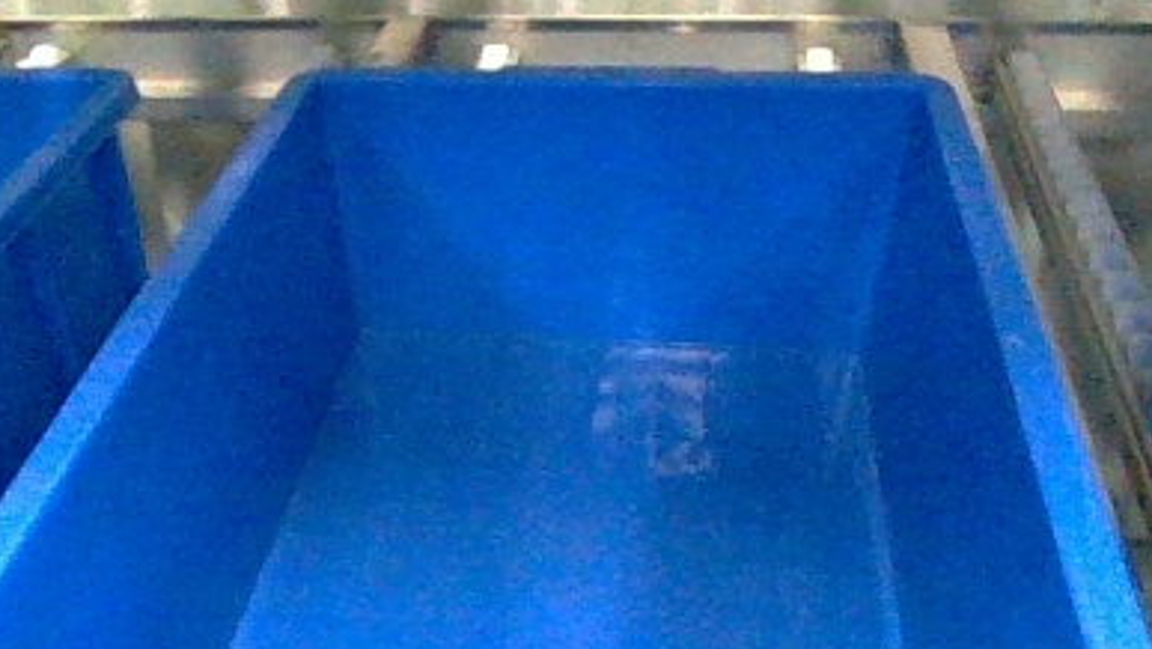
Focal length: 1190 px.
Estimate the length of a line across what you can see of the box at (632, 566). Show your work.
Actual size ≈ 35.6 cm
Edges: (19, 473), (1150, 645)
Apparent size = √((1150 − 19)² + (645 − 473)²) = 1144 px
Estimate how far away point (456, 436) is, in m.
0.70
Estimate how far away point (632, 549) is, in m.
0.61
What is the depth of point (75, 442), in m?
0.42
